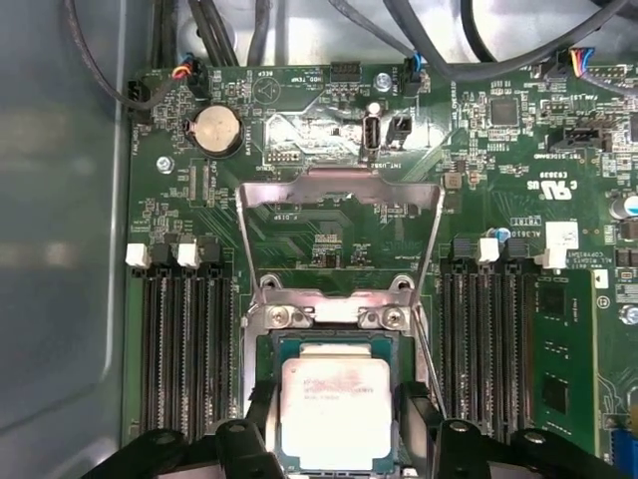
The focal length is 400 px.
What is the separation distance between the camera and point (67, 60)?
0.136 metres

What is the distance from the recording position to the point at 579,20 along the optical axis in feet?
0.598

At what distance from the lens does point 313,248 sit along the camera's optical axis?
0.167m

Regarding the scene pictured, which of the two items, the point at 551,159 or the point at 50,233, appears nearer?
the point at 50,233

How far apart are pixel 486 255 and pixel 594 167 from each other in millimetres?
68

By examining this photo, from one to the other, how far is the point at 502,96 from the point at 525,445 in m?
0.136

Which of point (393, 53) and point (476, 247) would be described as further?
point (393, 53)

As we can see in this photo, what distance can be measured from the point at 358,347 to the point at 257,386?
41 millimetres

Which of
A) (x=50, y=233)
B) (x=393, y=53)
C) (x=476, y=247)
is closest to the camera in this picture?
(x=50, y=233)

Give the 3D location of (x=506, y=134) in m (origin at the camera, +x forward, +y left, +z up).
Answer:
(0.167, -0.081, 0.047)

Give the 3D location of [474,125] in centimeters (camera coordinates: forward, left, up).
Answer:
(16.8, -6.7, 5.1)

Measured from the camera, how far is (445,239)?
0.165m

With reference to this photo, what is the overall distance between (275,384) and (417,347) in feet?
0.193

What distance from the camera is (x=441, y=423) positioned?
0.111 meters

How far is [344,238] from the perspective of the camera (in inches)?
6.57

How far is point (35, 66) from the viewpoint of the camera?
0.398 feet

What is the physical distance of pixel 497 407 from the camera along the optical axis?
158 millimetres
